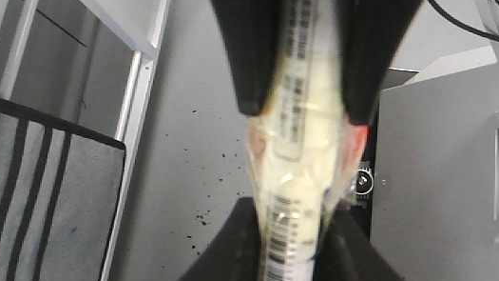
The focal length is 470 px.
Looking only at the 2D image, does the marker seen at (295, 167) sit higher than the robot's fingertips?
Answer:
yes
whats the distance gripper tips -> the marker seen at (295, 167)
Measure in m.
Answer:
0.03 meters
